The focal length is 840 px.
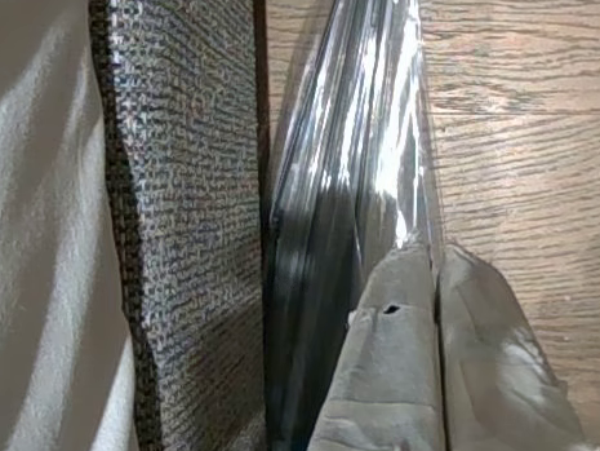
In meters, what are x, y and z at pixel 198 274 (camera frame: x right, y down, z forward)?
(-0.038, 0.019, 0.317)

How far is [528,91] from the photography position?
559 millimetres

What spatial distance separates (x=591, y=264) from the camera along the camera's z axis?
56.3cm

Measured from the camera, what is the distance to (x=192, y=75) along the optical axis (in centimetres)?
31.5

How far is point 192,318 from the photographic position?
30.4 cm

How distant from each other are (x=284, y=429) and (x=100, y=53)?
32.3 cm

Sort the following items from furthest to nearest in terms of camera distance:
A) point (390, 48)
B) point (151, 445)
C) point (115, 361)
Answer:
1. point (390, 48)
2. point (151, 445)
3. point (115, 361)

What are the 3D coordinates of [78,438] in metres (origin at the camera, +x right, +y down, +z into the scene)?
(-0.054, 0.052, 0.202)

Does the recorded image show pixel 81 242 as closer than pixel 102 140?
Yes

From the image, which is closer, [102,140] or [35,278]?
[35,278]

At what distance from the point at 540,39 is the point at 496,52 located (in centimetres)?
3.0

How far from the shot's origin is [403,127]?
548 millimetres

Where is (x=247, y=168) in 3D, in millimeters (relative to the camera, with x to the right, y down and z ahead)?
(-26, -26, 415)

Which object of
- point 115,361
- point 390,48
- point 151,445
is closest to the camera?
point 115,361

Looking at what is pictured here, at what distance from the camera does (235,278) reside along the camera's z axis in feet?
1.241

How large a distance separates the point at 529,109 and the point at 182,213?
334mm

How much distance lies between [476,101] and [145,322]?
361mm

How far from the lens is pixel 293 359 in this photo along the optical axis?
0.524 m

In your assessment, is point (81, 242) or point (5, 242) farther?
point (81, 242)

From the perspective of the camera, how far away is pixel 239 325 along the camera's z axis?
1.281 feet

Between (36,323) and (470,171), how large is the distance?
42.7 cm

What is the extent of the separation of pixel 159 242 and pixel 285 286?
26.1 cm

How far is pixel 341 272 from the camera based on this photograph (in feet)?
1.749
